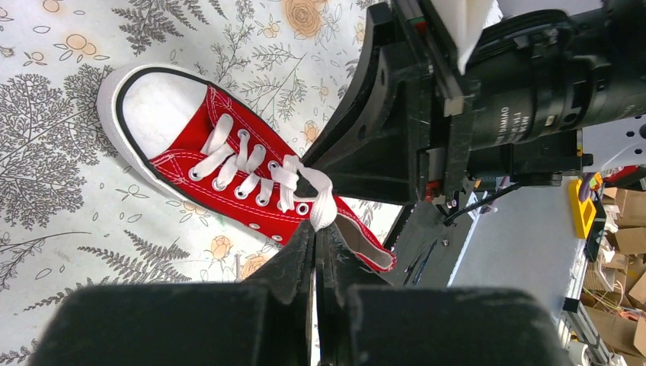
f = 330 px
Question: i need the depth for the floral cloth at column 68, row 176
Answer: 214 millimeters.

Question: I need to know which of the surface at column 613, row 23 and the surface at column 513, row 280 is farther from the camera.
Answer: The surface at column 513, row 280.

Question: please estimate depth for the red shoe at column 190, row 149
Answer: 220 millimeters.

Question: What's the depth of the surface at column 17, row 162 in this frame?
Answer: 200 millimeters.

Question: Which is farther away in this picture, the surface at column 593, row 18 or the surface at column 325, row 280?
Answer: The surface at column 593, row 18.

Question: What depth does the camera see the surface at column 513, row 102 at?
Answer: 150 millimeters.

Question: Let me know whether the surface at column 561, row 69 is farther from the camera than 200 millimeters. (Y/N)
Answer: N.

